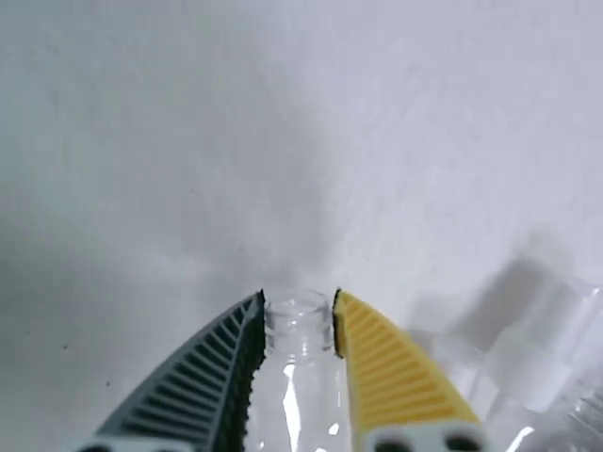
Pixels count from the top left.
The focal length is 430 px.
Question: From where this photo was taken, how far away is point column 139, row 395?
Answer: Estimated at 8.7 centimeters.

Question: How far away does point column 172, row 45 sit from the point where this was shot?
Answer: The depth is 12.1 centimeters.

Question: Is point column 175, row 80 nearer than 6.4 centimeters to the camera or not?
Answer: No.

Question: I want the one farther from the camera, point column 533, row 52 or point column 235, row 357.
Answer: It's point column 533, row 52.

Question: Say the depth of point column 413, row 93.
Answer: Roughly 12.9 centimeters.

